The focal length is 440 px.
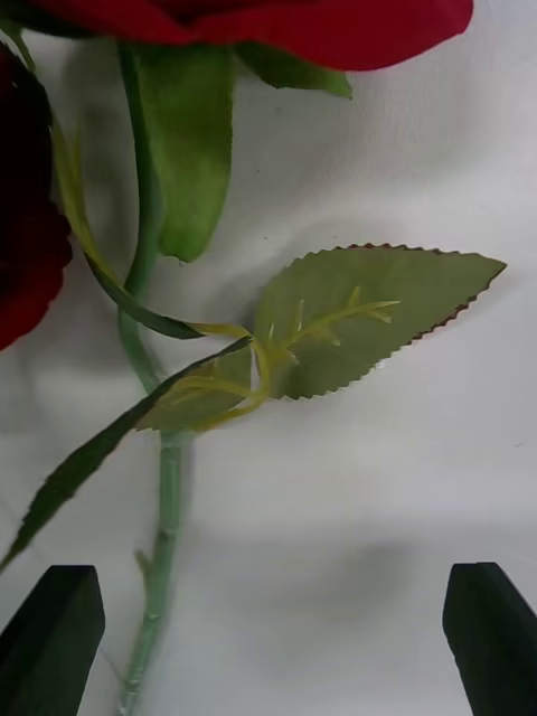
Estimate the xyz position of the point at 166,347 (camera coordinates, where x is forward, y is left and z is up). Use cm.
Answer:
(10.8, 2.4, 0.3)

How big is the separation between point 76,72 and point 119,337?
58mm

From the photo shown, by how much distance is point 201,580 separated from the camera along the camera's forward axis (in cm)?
13.5

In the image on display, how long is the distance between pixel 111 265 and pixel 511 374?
9.8 centimetres

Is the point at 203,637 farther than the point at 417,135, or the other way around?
the point at 203,637

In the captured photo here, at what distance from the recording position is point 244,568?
0.131 metres

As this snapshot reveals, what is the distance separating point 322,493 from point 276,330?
4.9cm

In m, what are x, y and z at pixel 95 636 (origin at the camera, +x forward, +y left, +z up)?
(0.100, 0.038, -0.063)

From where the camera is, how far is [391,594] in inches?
5.08

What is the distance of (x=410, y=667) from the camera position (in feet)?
0.454

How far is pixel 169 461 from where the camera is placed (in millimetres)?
119

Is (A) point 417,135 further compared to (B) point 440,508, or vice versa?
(B) point 440,508

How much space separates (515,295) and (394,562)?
0.261ft

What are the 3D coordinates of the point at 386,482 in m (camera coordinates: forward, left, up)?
(0.116, -0.033, -0.033)

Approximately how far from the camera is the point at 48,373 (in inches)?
4.54

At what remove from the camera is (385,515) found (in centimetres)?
12.0

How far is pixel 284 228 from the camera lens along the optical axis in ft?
0.319

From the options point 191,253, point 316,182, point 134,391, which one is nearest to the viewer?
point 191,253

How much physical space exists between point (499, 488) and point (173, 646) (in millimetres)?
115

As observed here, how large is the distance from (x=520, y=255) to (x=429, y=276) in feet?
0.083

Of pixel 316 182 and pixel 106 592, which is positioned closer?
pixel 316 182

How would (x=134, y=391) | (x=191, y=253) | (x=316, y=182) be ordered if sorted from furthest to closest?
1. (x=134, y=391)
2. (x=316, y=182)
3. (x=191, y=253)

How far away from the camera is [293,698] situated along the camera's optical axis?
0.149 metres
